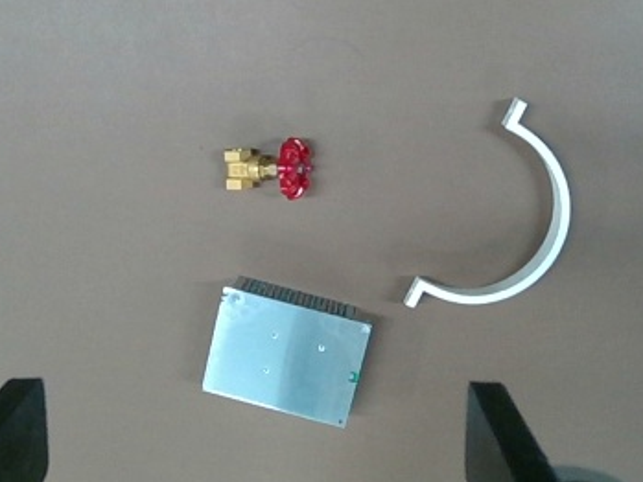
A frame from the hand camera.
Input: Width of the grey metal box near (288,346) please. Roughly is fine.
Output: Roughly 129 mm.
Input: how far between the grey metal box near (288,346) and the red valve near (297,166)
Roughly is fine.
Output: I get 157 mm.
